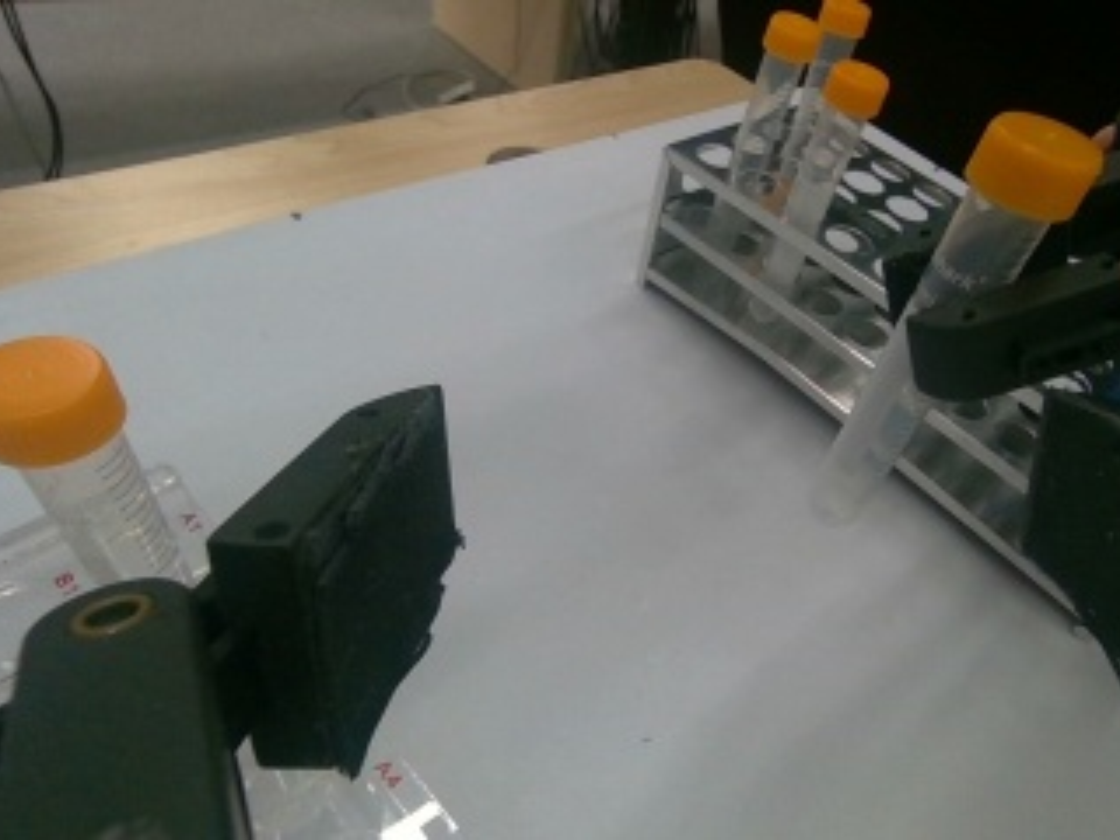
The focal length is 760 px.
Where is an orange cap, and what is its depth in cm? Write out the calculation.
Position in the image: (36, 393)
Opposite edges: (11, 344), (68, 459)
Span in the image = √((68 - 11)² + (459 - 344)²) = 128 px
True span ≈ 2.2 cm
Distance = focal length · true span / span in the image = 760 · 2.2 / 128 = 13.1 cm
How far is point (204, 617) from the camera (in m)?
0.070
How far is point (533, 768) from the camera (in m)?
0.211
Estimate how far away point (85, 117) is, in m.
1.566
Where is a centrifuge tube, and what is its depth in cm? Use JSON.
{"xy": [1034, 166], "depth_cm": 12.9}
